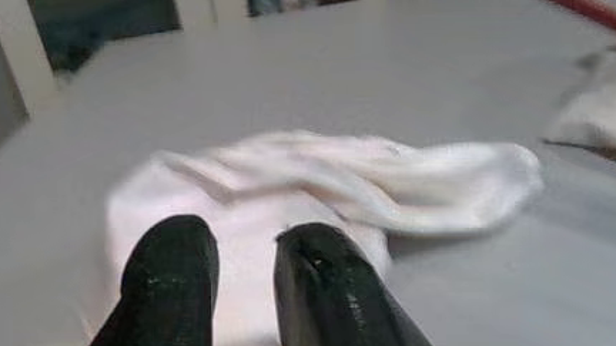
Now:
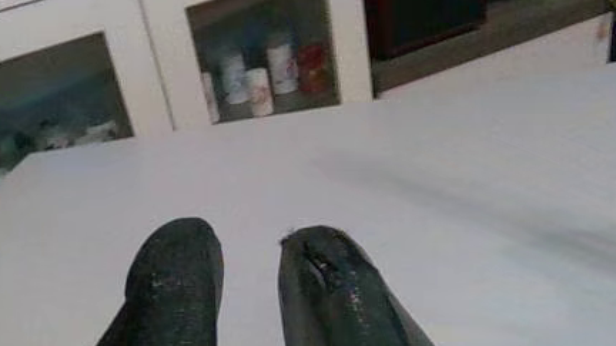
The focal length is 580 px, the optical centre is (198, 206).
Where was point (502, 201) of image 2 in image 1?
[510, 35]
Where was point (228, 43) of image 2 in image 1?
out of view
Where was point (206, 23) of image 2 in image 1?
out of view
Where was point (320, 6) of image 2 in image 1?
out of view
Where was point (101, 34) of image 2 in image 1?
out of view
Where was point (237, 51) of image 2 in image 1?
out of view
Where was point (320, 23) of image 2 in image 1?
out of view
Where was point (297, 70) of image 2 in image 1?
out of view
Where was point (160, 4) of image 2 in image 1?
out of view
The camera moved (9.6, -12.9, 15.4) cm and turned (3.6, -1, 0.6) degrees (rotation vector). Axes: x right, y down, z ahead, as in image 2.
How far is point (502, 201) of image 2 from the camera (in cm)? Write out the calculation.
In image 1: (510, 35)
Lens distortion: small
With the camera's turn undone = (510, 35) rotated by (-3.6, 1, -0.6) degrees = (516, 69)
Parallax in y = 69 - 201 = -132 px
Pixels from centre = 69 - 206 = -137 px
Depth = (focal length × move down - pixels from centre × move ahead) / parallax = (580 × (-12.9) - (-137) × 15.4) / (-132) = (-7482 - (-2109.8)) / (-132) = -5372.2 / (-132) = 40.7 cm
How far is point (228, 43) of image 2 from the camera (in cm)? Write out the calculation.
In image 1: out of view, so can't triangulate
Estimated depth ≈ 106.3 cm
